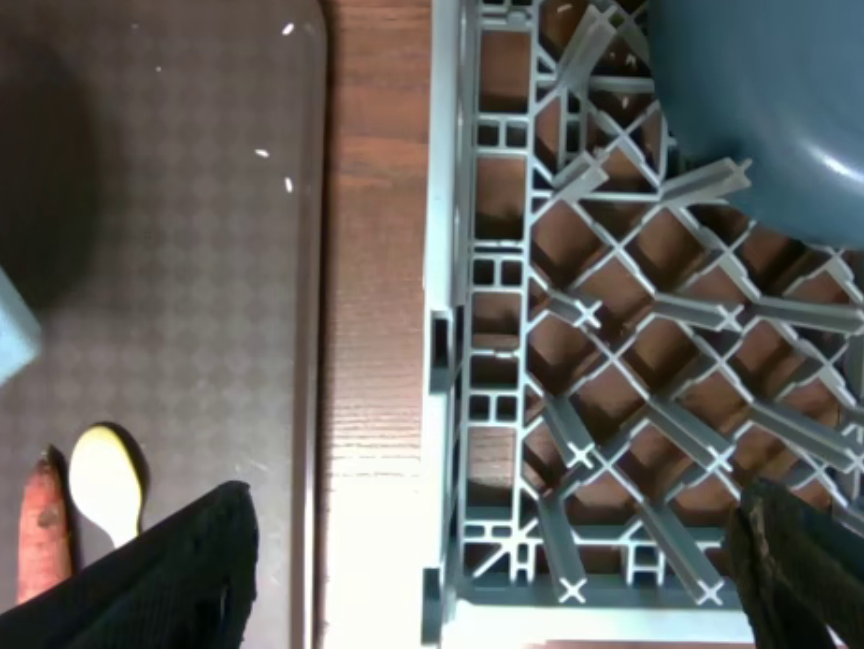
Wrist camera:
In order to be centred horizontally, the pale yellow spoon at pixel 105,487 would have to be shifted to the right.
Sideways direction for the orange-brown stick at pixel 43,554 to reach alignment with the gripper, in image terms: right.
